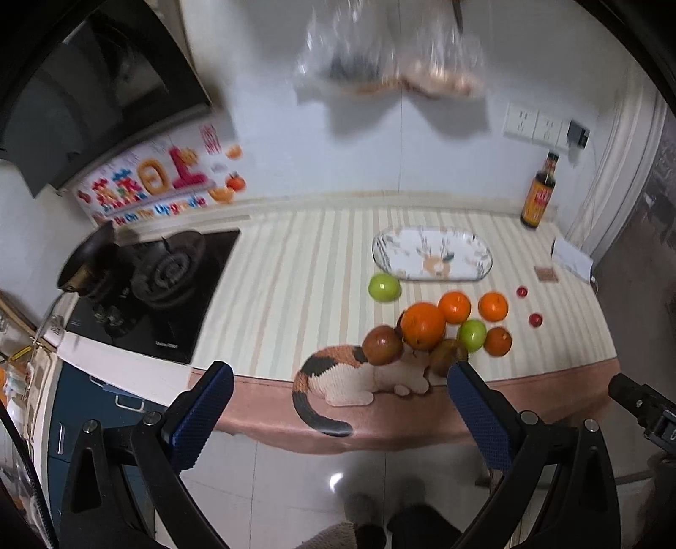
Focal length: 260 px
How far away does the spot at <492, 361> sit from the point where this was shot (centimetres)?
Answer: About 38.1 cm.
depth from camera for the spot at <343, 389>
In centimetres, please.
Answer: About 38.4 cm.
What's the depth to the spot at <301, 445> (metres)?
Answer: About 0.335 m.
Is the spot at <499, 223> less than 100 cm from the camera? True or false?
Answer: True.
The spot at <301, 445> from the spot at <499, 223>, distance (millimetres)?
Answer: About 705 mm.
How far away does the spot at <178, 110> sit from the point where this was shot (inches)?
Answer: About 14.5 in.
